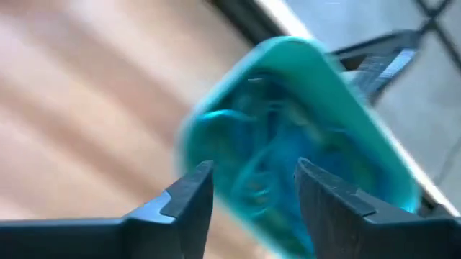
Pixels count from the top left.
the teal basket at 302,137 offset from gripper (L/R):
38 mm to the right
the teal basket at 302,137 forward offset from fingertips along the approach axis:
59 mm
